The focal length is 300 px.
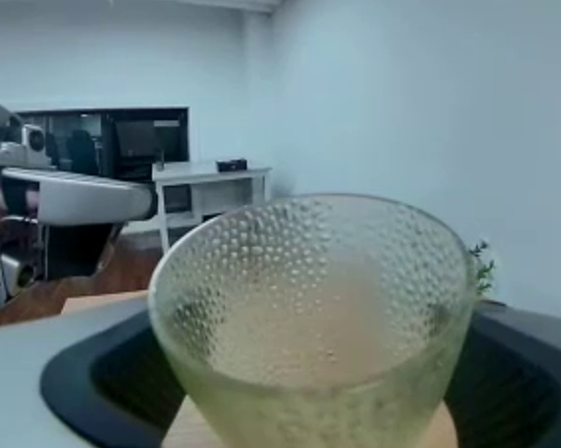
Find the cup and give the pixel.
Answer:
(311, 334)

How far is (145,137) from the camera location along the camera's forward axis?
301.2 cm

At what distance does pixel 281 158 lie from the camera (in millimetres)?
2630

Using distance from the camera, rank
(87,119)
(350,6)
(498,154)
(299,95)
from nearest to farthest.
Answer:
(498,154)
(350,6)
(299,95)
(87,119)

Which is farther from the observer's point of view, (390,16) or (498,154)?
(390,16)

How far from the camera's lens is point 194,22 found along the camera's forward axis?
253.5cm

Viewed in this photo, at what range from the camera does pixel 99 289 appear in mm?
1986

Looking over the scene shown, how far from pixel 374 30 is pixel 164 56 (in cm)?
222.2

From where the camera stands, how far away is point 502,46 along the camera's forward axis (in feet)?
2.278

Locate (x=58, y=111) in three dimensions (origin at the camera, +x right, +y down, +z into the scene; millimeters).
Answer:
(-2204, -969, 2465)

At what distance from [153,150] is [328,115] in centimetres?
215.1

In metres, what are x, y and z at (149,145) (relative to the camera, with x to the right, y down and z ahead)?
(-1.436, -0.800, 3.059)

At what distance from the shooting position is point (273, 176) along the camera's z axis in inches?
114.30

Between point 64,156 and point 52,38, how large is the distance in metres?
1.178

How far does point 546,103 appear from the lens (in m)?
0.635

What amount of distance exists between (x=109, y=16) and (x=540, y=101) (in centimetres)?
336.0

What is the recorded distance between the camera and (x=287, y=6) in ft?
6.689

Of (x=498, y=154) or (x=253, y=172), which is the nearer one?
(x=498, y=154)
